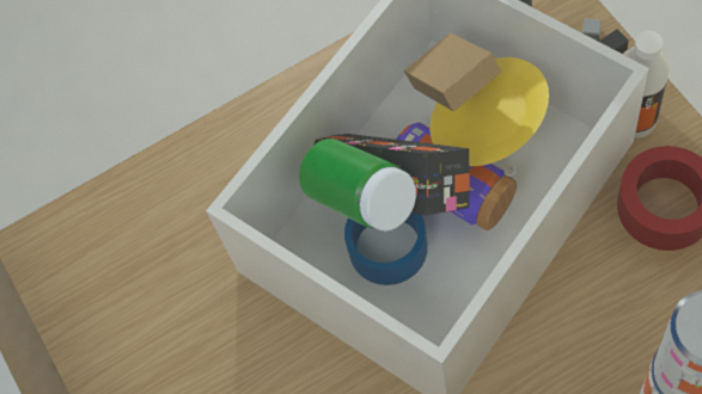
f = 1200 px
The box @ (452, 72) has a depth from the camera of 4 feet.
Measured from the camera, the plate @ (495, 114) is 4 feet away.
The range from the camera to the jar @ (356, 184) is 4 feet.
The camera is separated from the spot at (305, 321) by 5 feet.
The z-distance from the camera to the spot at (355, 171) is 4 feet.
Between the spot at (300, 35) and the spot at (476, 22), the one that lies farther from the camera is the spot at (300, 35).
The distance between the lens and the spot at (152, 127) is 8 feet.
